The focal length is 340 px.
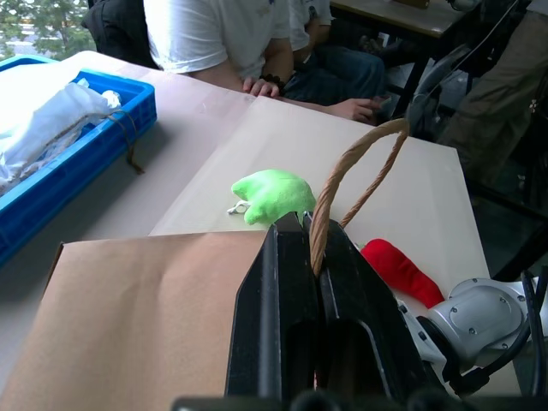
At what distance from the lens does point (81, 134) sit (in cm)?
39.4

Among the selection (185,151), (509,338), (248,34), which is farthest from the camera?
(248,34)

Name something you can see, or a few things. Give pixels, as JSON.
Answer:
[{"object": "bag handle", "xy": [354, 175]}]

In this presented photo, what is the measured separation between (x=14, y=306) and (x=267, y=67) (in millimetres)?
822

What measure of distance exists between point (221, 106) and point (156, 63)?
33.5cm

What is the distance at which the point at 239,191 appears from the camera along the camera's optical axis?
39.1 cm

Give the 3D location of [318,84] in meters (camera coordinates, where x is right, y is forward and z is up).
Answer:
(0.136, 1.014, 0.372)

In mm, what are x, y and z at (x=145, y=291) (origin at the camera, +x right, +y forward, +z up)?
(-67, 178, -45)

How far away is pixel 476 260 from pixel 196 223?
0.337 m

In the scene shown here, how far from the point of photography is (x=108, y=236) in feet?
1.160

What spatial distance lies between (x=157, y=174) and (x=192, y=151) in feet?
0.230

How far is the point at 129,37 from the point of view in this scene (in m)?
0.809

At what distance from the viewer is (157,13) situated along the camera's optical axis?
69.4 cm

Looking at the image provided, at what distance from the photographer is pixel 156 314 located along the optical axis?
179mm

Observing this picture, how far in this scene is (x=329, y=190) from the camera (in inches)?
2.95

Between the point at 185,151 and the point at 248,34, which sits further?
the point at 248,34

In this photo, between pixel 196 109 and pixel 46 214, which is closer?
pixel 46 214

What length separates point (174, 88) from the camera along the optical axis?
622mm
